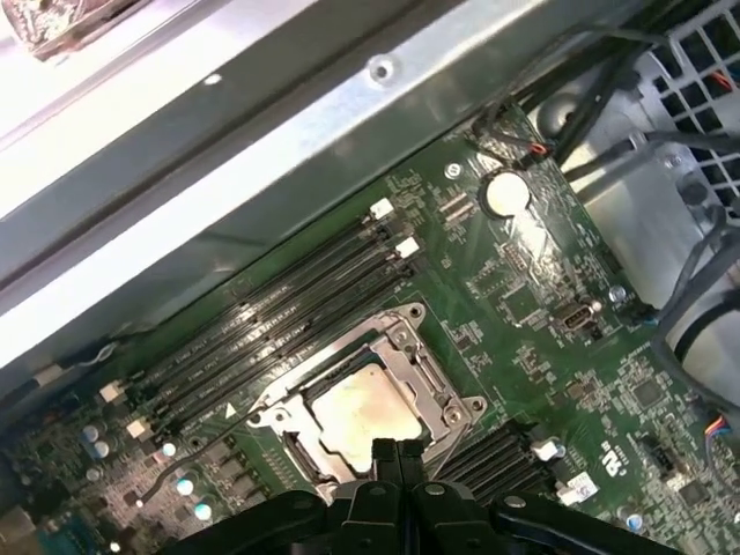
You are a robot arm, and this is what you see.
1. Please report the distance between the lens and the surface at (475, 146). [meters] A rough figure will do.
0.22m
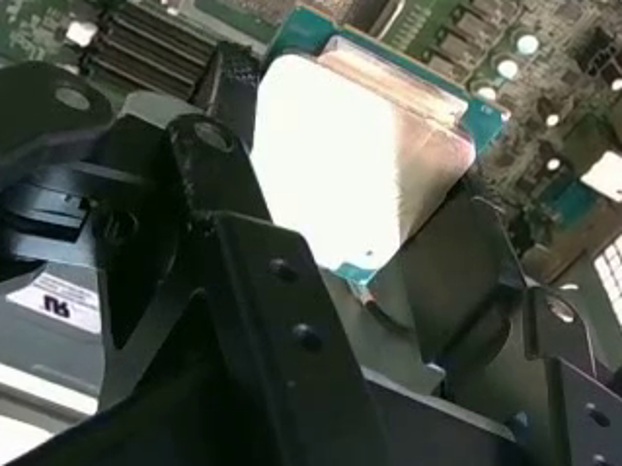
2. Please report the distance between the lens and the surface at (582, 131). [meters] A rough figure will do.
0.32m
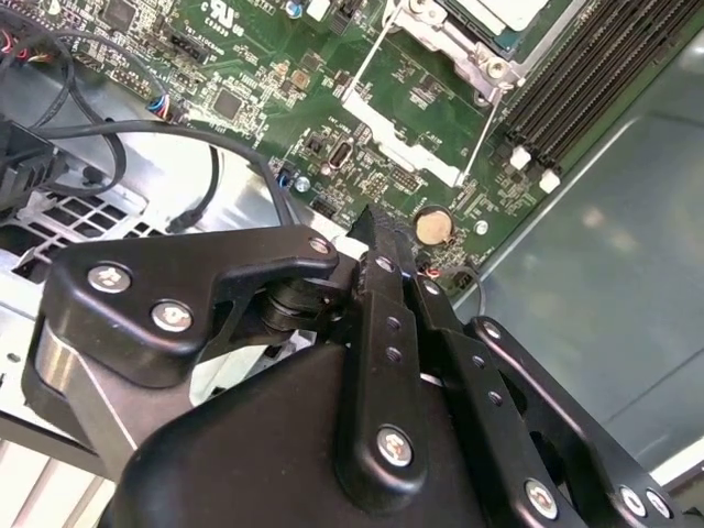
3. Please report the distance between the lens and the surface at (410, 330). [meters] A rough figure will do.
0.09m
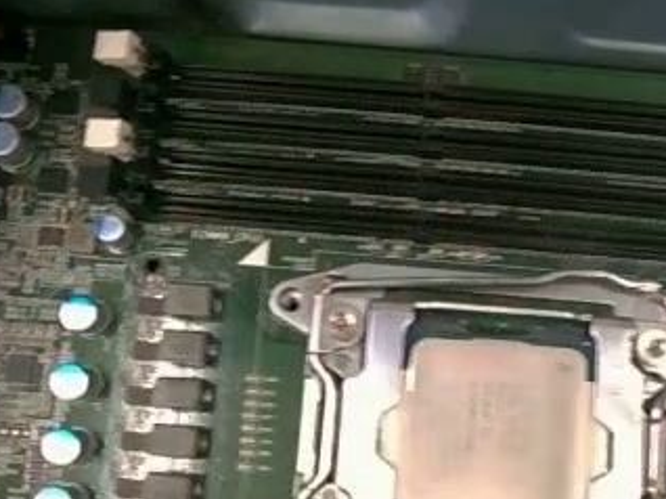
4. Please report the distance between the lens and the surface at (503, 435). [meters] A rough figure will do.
0.17m
